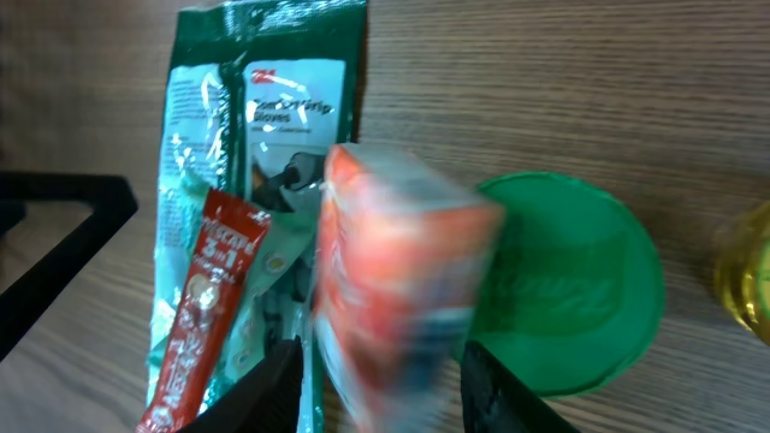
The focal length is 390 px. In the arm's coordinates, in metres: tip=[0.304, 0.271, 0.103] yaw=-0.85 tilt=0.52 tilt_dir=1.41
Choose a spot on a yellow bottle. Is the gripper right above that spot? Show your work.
Yellow bottle: pixel (741, 272)
Going straight down, the gripper lands at: (456, 276)
Offset right in the image ≈ 0.110 m
Offset up in the image ≈ 0.013 m
Image right, in the arm's axes = (cos(yaw), sin(yaw)) = (cos(-0.85), sin(-0.85)) = (0.660, -0.751)
Image up, in the arm's axes = (-sin(yaw), cos(yaw)) = (0.751, 0.660)
Move = offset right × image right + offset up × image up = 0.110 × (0.660, -0.751) + 0.013 × (0.751, 0.660) = (0.082, -0.074) m
Goal = tip + move = (0.304, 0.271) + (0.082, -0.074) = (0.386, 0.197) m
Distance to move = √(0.082² + (-0.074)²) = 0.110 m
Lined up (within 0.02 m)? 0.110 ≥ 0.02, so no
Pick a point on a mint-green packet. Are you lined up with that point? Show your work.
Mint-green packet: pixel (262, 67)
Going straight down, the gripper lands at: (456, 276)
Offset right in the image ≈ -0.110 m
Offset up in the image ≈ 0.114 m
Image right, in the arm's axes = (cos(yaw), sin(yaw)) = (cos(-0.85), sin(-0.85)) = (0.660, -0.751)
Image up, in the arm's axes = (-sin(yaw), cos(yaw)) = (0.751, 0.660)
Move = offset right × image right + offset up × image up = -0.110 × (0.660, -0.751) + 0.114 × (0.751, 0.660) = (0.013, 0.158) m
Goal = tip + move = (0.304, 0.271) + (0.013, 0.158) = (0.317, 0.429) m
Distance to move = √(0.013² + 0.158²) = 0.159 m
Lined up (within 0.02 m)? 0.159 ≥ 0.02, so no
